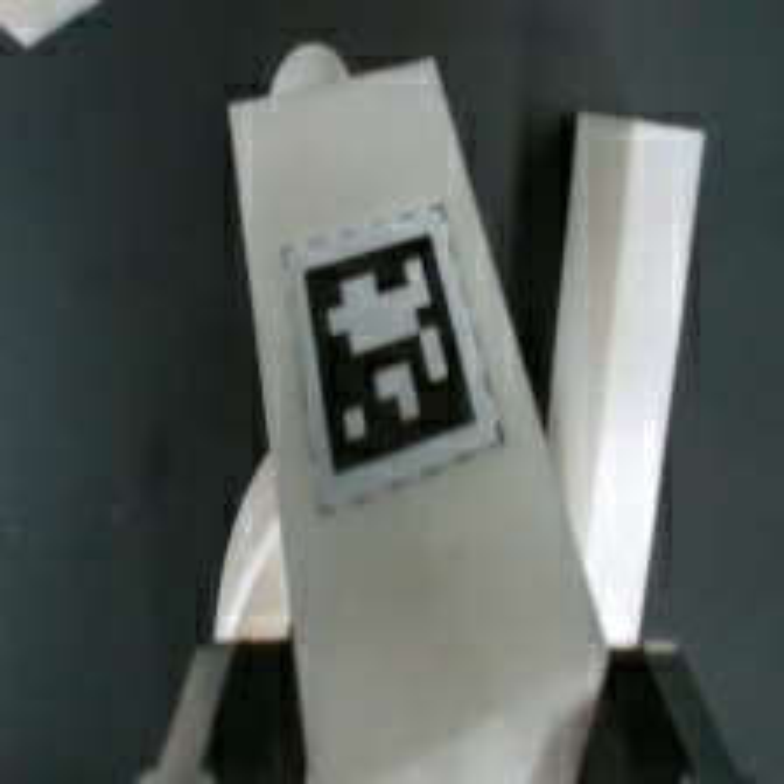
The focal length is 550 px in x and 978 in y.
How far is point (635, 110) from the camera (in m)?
0.172
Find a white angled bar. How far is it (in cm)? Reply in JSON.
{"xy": [635, 183], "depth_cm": 14.5}
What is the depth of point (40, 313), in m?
0.151
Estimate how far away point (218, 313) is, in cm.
16.0
